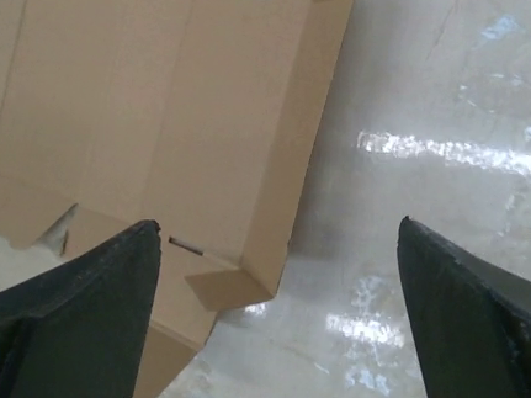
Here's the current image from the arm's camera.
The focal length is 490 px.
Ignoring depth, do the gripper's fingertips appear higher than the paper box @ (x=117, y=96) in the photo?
No.
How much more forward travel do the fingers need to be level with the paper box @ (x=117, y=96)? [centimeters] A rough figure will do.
Roughly 19 centimeters.
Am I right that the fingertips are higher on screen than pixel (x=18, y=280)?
Yes.
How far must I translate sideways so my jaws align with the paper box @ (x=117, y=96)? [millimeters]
Left by 119 millimeters.
